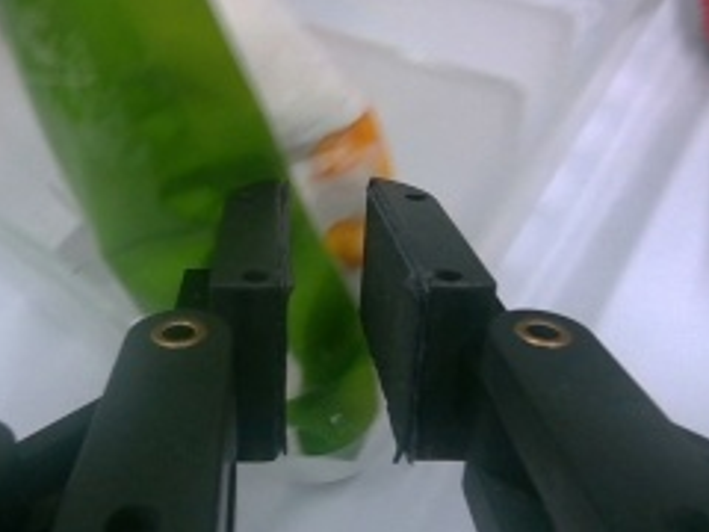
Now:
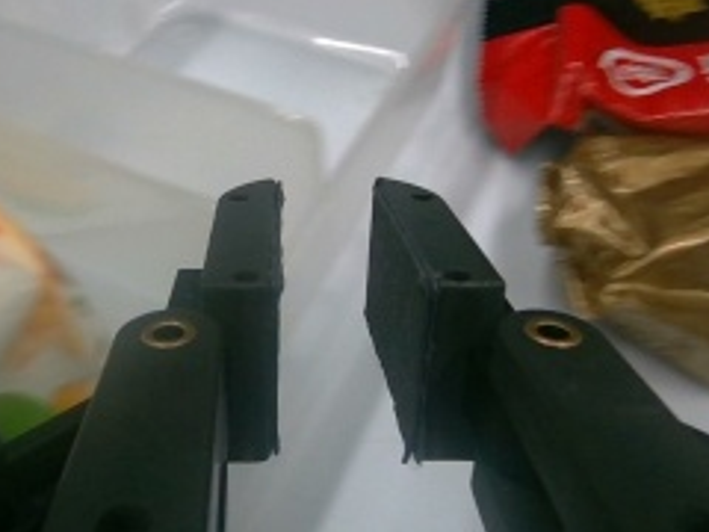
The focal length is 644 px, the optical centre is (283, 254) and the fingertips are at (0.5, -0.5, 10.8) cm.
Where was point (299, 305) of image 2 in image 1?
[516, 222]
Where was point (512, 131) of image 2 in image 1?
out of view
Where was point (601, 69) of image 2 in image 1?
out of view
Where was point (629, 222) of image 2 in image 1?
out of view
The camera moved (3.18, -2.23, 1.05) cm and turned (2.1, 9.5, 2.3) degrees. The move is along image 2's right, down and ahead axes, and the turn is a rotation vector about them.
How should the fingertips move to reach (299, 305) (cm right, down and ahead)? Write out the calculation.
Same point in image 1: (516, 222)
Lens distortion: small
With the camera's turn undone = (516, 222) rotated by (-2.1, -9.5, -2.3) degrees = (400, 240)
Shift in x = 400 - 299 = 101 px
Pixels from centre = 400 - 283 = 117 px
Depth = (focal length × move right - pixels from centre × move ahead) / shift = (644 × 3.18 - 117 × 1.05) / 101 = (2047.92 - 122.85) / 101 = 1925.07 / 101 = 19.1 cm
Right of the camera = (x - centre x) × depth / focal length = (299 - 283) × 19.1 / 644 = 0.5 cm
Down from the camera = (y - centre y) × depth / focal length = (305 - 254) × 19.1 / 644 = 1.5 cm
Offset = (right, down, depth) - fingertips = (0.5, 1.5, 19.1) - (0.5, -0.5, 10.8) = (0.0, 2.0, 8.3) cm
Between the fingers? no
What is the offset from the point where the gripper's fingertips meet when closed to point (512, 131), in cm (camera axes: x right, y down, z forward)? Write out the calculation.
Same point in image 1: out of view, so can't triangulate
Depth ≈ 21.3 cm
Right of the camera = (x - centre x) × depth / focal length = (512 - 283) × 21.3 / 644 = 7.6 cm
Down from the camera = (y - centre y) × depth / focal length = (131 - 254) × 21.3 / 644 = -4.1 cm
Offset = (right, down, depth) - fingertips = (7.6, -4.1, 21.3) - (0.5, -0.5, 10.8) = (7.1, -3.6, 10.5) cm
Between the fingers? no
